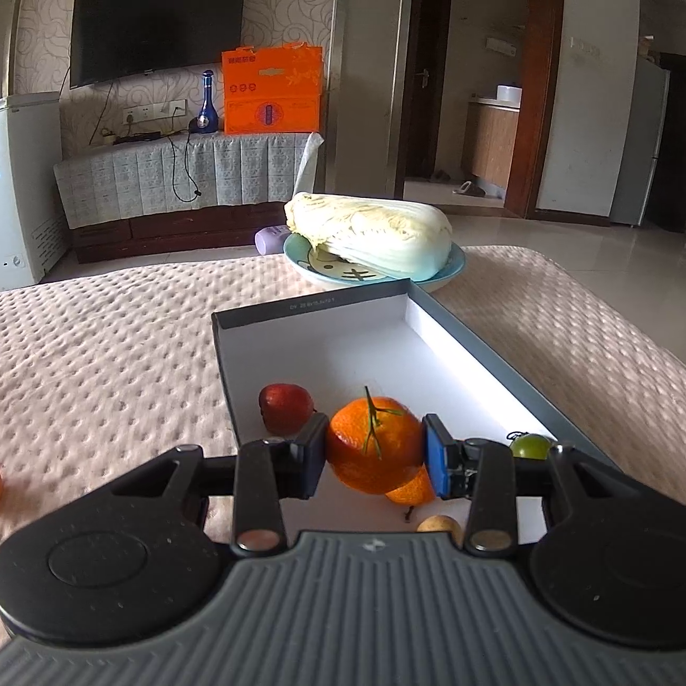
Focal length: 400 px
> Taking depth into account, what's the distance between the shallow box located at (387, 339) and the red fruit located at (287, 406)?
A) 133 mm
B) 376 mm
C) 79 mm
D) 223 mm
A)
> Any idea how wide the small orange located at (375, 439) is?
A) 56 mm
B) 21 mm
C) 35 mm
C)
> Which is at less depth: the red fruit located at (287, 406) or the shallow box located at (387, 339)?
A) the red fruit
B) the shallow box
A)
